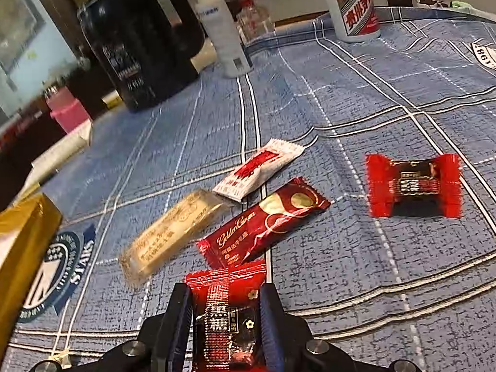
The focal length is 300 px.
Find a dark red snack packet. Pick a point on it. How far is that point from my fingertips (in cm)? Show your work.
Where the fingertips would meet: at (224, 296), depth: about 12.9 cm
Dark red snack packet: at (263, 224), depth: about 18.0 cm
Ahead = object depth - fingertip depth = 18.0 - 12.9 = 5.1 cm
Right of the fingertips: about 2.4 cm
Down from the fingertips: about -3.1 cm
Straight-line distance = sqrt(ahead^2 + right^2 + down^2) = sqrt(5.1^2 + 2.4^2 + (-3.1)^2) = 6.4 cm
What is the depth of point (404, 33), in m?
0.319
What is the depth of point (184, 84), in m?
0.489
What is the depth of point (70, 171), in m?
0.451
